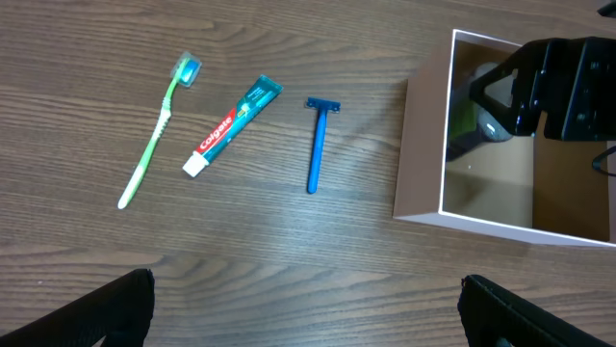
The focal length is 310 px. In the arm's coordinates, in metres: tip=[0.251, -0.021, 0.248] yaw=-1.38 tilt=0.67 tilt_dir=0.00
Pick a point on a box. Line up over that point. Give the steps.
Box: at (521, 191)
Going straight down, the gripper lands at: (274, 250)
Offset right in the image ≈ 0.313 m
Offset up in the image ≈ 0.074 m
Image right, in the arm's axes = (cos(yaw), sin(yaw)) = (cos(-1.38), sin(-1.38)) = (0.190, -0.982)
Image up, in the arm's axes = (-sin(yaw), cos(yaw)) = (0.982, 0.190)
Move = offset right * image right + offset up * image up = 0.313 * (0.190, -0.982) + 0.074 * (0.982, 0.190) = (0.132, -0.293) m
Goal = tip + move = (0.251, -0.021) + (0.132, -0.293) = (0.383, -0.314) m
Distance to move = sqrt(0.132^2 + (-0.293)^2) = 0.321 m
Lined up before the move (within 0.02 m)? 0.321 >= 0.02, so no
